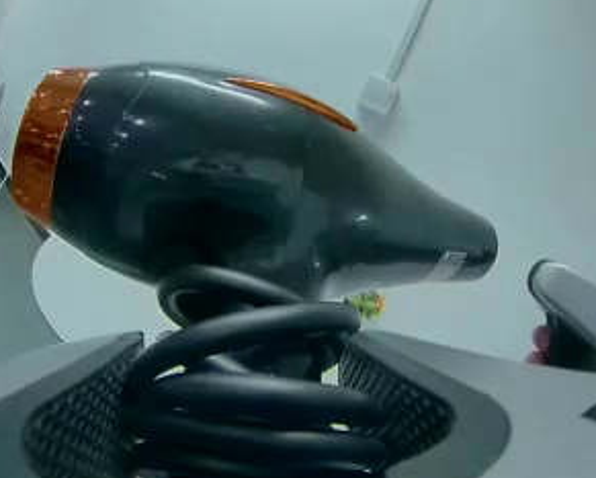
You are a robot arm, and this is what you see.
Distance of the surface at (369, 220) relative to the hair dryer seen at (211, 191)?
Approximately 2.3 inches.
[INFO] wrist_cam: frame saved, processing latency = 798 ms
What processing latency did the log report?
798 ms
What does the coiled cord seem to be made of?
It looks like black rubber or plastic.
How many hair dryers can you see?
Just one
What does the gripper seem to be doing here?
It seems to be holding or picking up a hair dryer with its cord wrapped around the handle.
Now determine: the surface at (369, 220) or the surface at (109, 343), which is farther from the camera?
The surface at (369, 220).
